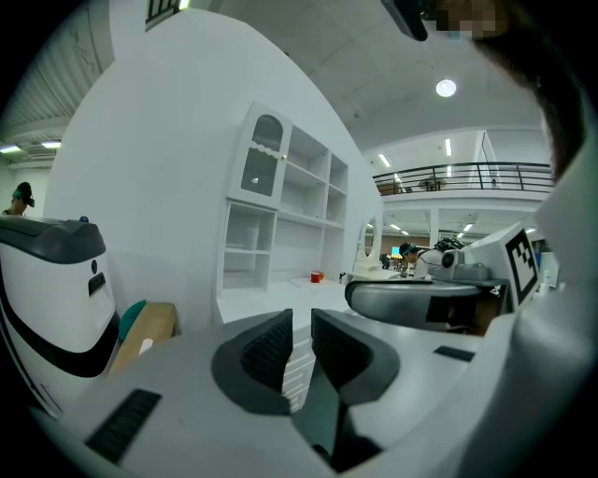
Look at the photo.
Operator: Estimate, in the real 3D scene, the distance from the cup at (318, 275) to pixel (321, 134). Use cm. Just the number.
Robot: 146.3
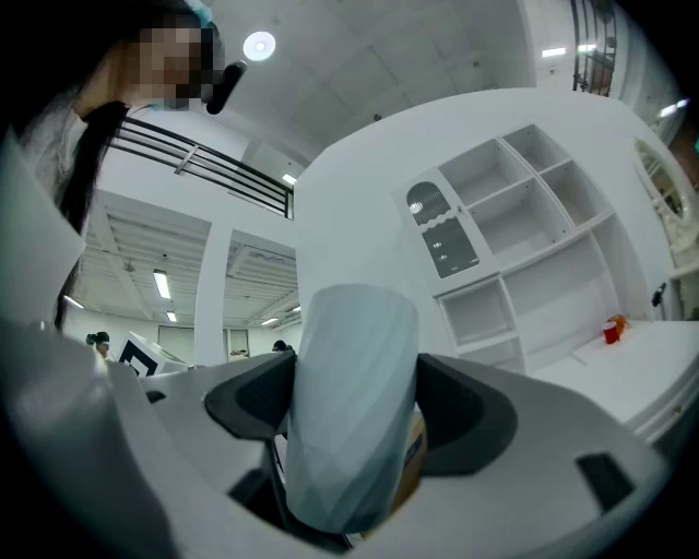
Operator: Estimate, in the real 3D scene, the distance from the cup at (353, 415) to pixel (338, 271). Use cm. Just the number.
Robot: 138.9
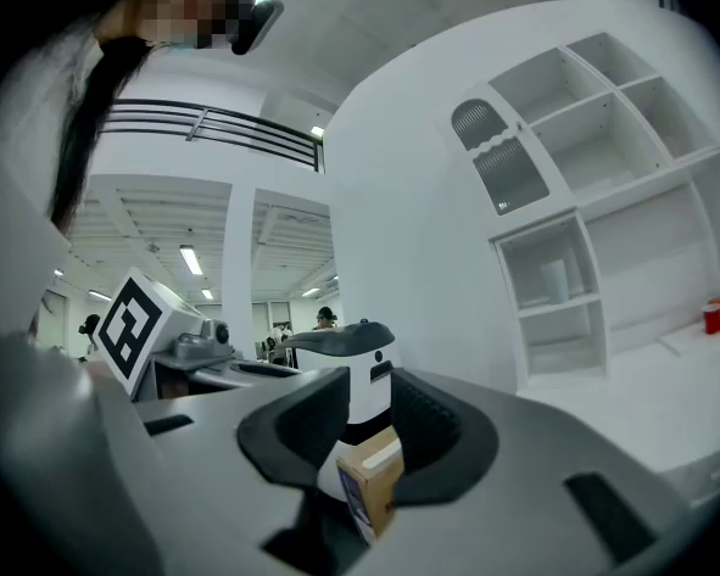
Operator: Estimate, in the real 3D scene, the distance from pixel (497, 264) to pixel (428, 398). Use cm. Just the number.
Robot: 60.1
